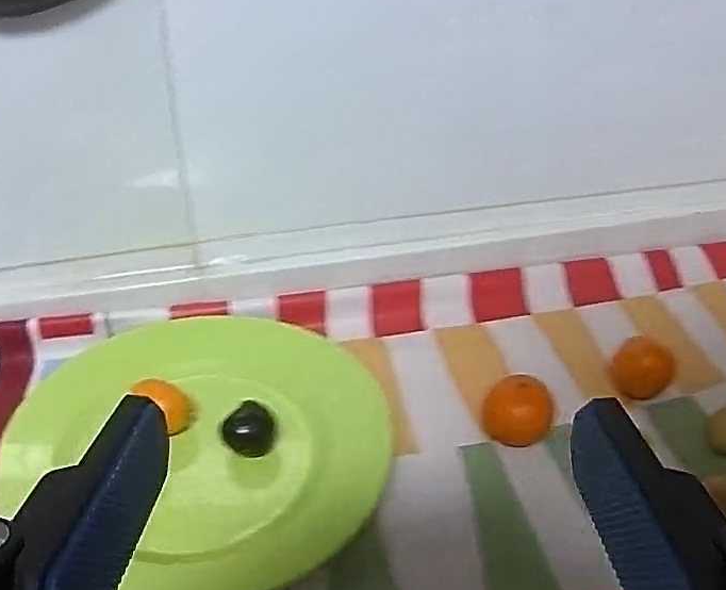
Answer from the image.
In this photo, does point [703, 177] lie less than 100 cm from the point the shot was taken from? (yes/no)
Yes
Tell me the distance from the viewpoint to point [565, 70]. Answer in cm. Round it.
41 cm
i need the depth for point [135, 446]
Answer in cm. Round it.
10 cm
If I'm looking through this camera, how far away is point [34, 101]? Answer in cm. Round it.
35 cm
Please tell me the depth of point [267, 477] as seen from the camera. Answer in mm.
331 mm
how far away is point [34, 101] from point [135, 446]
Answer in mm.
336 mm
